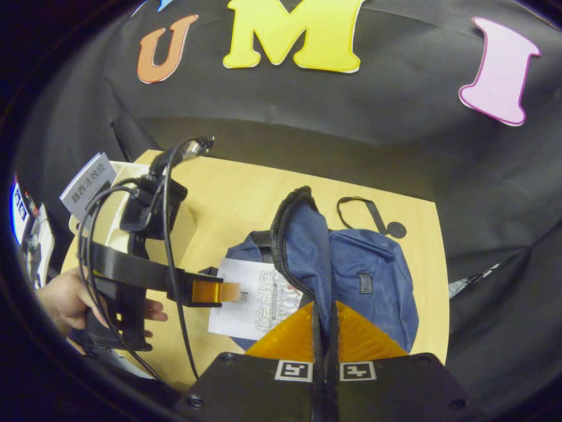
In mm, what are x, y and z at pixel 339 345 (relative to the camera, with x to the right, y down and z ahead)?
(24, 72, 83)

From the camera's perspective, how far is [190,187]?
2.207ft

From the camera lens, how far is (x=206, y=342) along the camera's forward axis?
340 millimetres

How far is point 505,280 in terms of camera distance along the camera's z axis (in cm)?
48.0

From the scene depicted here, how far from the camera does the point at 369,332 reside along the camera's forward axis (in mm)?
92

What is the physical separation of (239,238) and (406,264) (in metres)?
0.381

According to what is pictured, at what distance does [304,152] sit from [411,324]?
0.543 metres

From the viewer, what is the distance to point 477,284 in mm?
665

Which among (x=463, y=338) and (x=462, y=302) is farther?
(x=462, y=302)

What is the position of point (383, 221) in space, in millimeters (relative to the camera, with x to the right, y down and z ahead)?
(261, 27, 520)

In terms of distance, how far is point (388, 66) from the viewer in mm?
313

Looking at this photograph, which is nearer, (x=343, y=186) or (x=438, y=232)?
(x=438, y=232)

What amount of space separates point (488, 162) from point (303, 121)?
47.9cm

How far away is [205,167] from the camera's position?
0.744 m

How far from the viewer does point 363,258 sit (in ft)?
1.290

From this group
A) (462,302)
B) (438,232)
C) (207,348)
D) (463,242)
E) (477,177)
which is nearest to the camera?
(207,348)

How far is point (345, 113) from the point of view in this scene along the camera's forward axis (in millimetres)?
441

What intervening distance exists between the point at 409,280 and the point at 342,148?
391 millimetres

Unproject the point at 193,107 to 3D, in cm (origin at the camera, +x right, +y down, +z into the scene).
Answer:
(-30.1, -37.7, 59.5)

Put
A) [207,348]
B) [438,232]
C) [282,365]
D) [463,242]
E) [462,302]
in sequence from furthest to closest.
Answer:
[462,302], [463,242], [438,232], [207,348], [282,365]

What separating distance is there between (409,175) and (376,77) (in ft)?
1.017

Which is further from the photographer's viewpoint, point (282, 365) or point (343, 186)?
point (343, 186)

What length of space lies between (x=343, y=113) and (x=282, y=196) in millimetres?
299
